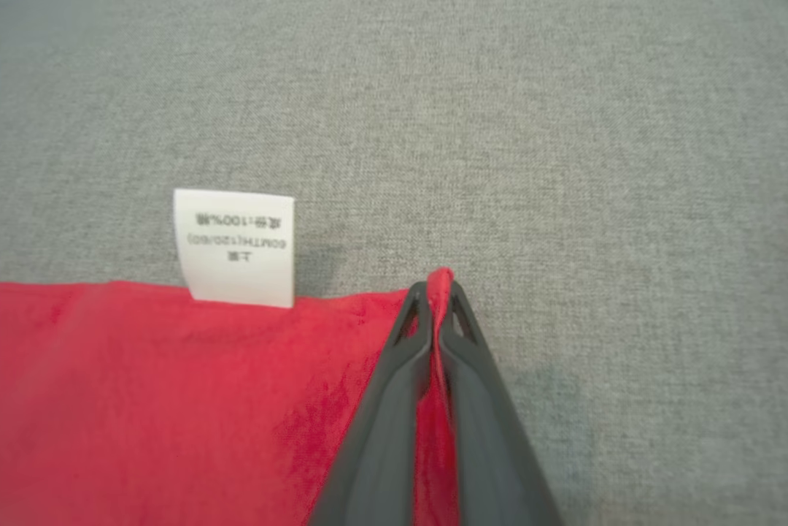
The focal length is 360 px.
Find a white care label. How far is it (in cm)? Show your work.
Pixel: (233, 246)
Endpoints: (176, 243), (294, 252)
Size in the image = sqrt((294 - 176)**2 + (252 - 243)**2) = 118 px
Actual size ~ 2.8 cm
Distance from the camera = focal length * actual size / size in the image = 360 * 2.8 / 118 = 8.5 cm
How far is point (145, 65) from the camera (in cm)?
15.9
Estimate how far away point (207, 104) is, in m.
0.14
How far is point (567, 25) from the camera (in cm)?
14.6
